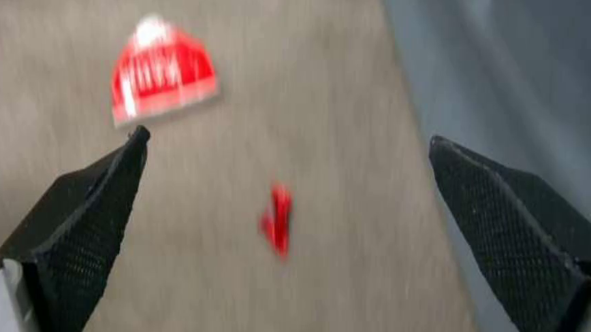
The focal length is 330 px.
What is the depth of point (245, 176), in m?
0.445
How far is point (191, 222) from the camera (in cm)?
40.1
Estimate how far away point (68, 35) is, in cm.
60.4
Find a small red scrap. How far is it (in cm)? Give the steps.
Pixel: (278, 219)
Edge pixels: (260, 219), (289, 221)
Size in pixels = √((289 − 260)² + (221 − 219)²) = 29 px
Physical size ≈ 3.6 cm
Distance from the camera = focal length × physical size ÷ size in pixels = 330 × 3.6 ÷ 29 = 41.0 cm
